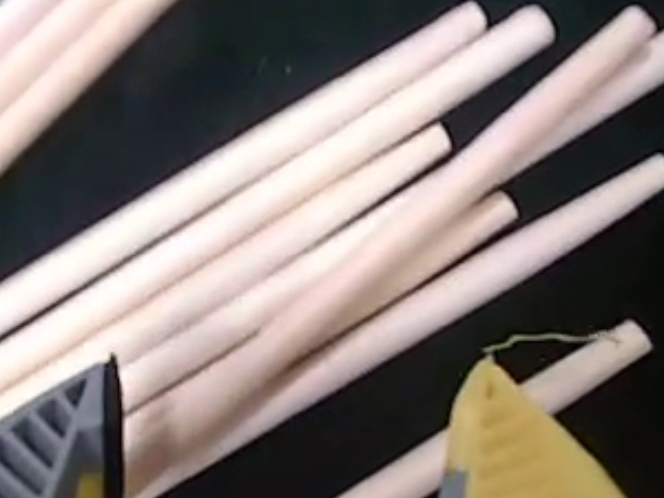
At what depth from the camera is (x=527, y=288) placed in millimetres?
138

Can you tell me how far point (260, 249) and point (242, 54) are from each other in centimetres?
2.6

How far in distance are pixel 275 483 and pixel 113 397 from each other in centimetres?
3.0

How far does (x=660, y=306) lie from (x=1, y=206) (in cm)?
8.8

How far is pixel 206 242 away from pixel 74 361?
25 millimetres

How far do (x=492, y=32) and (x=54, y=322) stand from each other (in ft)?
0.227

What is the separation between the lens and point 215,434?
136mm

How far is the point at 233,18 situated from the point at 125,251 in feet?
0.113

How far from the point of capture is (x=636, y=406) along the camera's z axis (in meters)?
0.140

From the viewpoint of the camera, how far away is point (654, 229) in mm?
138

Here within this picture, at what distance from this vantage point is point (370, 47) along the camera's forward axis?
0.443ft

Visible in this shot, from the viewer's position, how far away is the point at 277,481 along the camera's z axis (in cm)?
13.7

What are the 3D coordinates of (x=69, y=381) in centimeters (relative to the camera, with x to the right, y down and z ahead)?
(-3.1, 1.6, 11.6)

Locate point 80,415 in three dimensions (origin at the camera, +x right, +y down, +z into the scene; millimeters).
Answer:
(-28, 19, 111)

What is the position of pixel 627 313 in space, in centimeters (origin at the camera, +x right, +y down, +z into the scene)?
(3.8, 0.8, 13.9)

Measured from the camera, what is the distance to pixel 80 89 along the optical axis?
0.133 metres

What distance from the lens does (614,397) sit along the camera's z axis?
139 mm

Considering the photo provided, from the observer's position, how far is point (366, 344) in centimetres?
13.5
